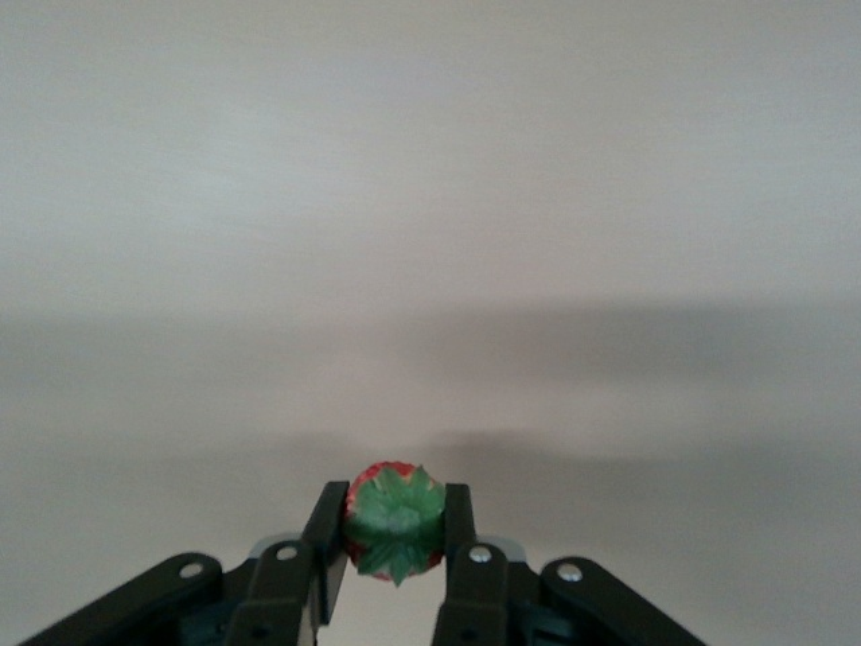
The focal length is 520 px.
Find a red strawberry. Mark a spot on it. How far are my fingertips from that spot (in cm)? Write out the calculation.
Where the fingertips would meet: at (399, 514), depth ≈ 16.4 cm
Red strawberry: at (396, 504), depth ≈ 13.6 cm
Forward = object depth − fingertip depth = 13.6 − 16.4 = -2.8 cm
Right of the fingertips ≈ 0.1 cm
Down from the fingertips ≈ -1.3 cm
Straight-line distance = √(forward² + right² + down²) = √((-2.8)² + 0.1² + (-1.3)²) = 3.1 cm
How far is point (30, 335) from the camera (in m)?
0.218
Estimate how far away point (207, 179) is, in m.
0.204
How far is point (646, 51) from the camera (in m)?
0.186
